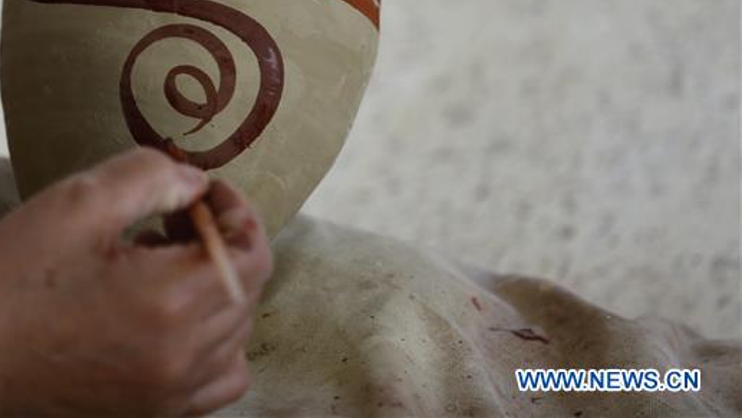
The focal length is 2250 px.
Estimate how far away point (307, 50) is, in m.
0.854
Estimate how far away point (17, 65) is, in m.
0.872
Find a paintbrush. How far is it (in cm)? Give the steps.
Pixel: (211, 237)
Edges: (170, 141), (240, 303)
Size in pixels = √((240 − 170)² + (303 − 141)²) = 176 px
Real size ≈ 5.7 cm
Depth = focal length × real size / size in pixels = 2250 × 5.7 / 176 = 72.9 cm
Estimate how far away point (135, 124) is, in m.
0.841
